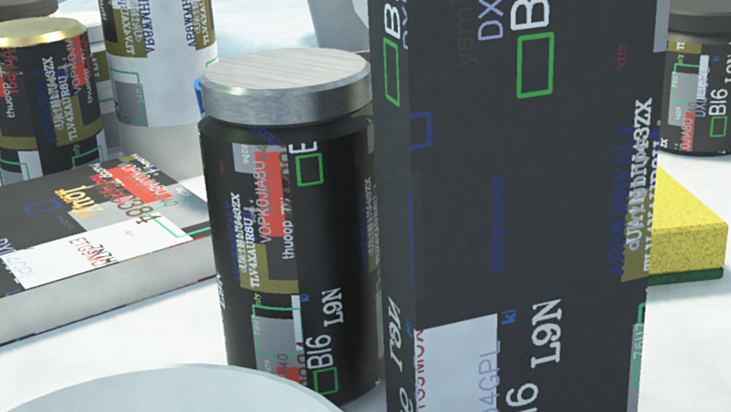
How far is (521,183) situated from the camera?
32.7cm

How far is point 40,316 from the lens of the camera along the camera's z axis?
470 mm

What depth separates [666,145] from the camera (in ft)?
2.16

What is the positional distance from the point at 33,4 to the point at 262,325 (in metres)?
0.45

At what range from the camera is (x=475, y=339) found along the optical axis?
344 millimetres

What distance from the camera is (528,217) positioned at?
0.33 metres

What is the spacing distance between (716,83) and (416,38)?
0.40 meters

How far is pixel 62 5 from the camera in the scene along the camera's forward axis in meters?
1.32

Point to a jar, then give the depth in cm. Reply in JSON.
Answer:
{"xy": [714, 73], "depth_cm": 62.5}

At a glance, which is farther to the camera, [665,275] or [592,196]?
[665,275]

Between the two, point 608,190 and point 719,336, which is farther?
point 719,336

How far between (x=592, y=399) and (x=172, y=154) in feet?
1.24

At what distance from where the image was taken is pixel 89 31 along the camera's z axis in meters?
0.68

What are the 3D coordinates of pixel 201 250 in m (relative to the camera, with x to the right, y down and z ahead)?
(-0.089, 0.024, 0.511)

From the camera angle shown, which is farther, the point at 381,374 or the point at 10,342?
the point at 10,342

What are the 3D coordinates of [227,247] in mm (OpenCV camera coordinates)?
(-55, 16, 374)

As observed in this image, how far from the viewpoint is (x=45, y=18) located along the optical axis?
0.66 meters

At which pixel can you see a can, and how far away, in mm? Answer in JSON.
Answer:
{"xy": [39, 96], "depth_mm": 613}

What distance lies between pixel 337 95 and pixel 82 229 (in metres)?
0.23
